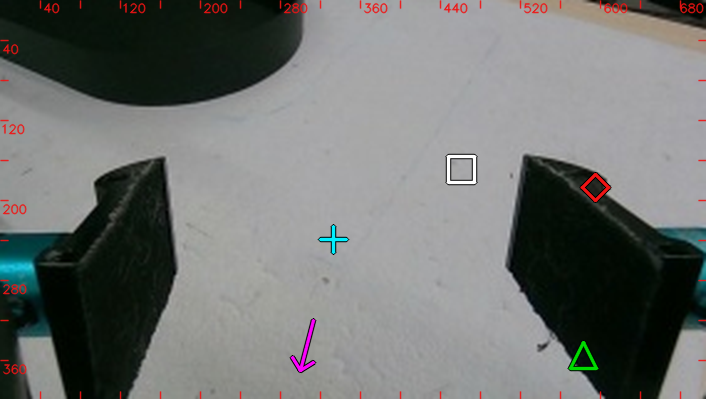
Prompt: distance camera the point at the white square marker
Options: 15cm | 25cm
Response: 25cm

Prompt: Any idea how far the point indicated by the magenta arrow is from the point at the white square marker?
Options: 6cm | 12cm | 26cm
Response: 12cm

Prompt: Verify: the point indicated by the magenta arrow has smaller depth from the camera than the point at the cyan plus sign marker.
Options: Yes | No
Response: Yes

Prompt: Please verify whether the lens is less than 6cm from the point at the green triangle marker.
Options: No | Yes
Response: No

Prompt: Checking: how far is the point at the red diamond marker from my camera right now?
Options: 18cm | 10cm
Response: 10cm

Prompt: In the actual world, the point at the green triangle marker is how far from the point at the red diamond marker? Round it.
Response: 3cm

